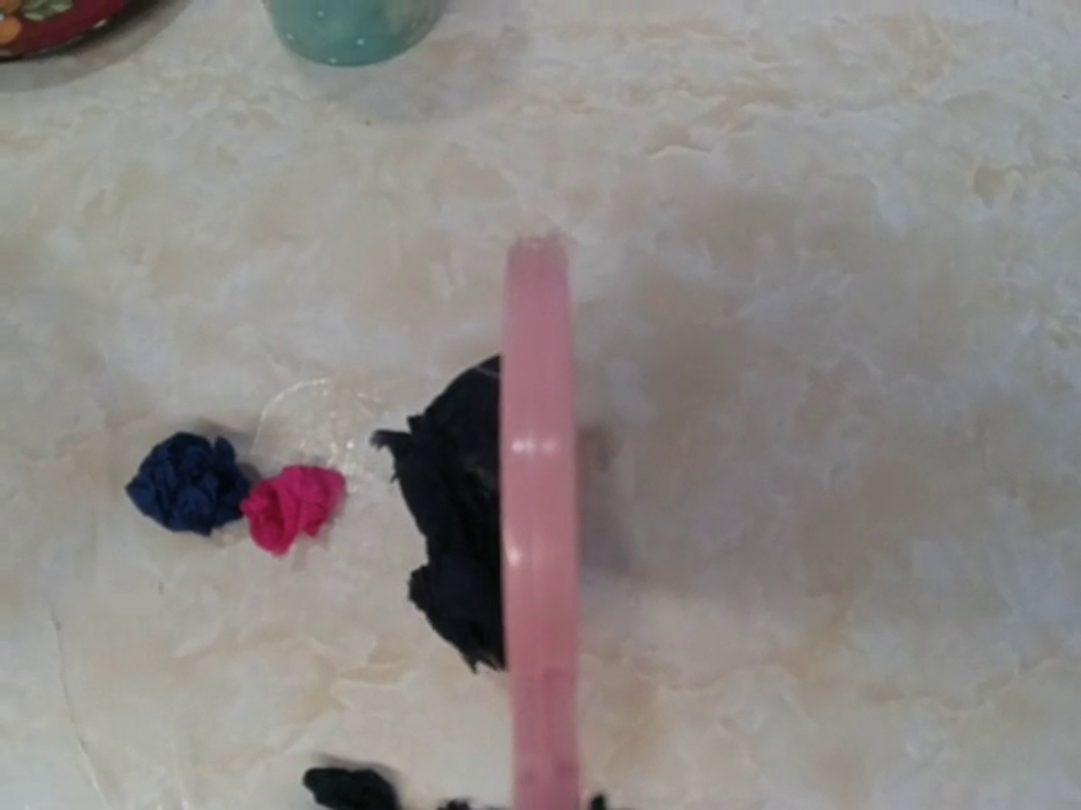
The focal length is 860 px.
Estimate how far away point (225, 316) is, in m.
0.31
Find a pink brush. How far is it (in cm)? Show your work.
Pixel: (537, 476)
Opposite edges: (502, 525), (578, 523)
Apparent span = √((578 − 502)² + (525 − 523)²) = 76 px
Physical span ≈ 1.1 cm
Distance = focal length × physical span / apparent span = 860 × 1.1 / 76 = 12.4 cm
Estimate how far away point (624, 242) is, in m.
0.32
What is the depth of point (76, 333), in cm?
30.4
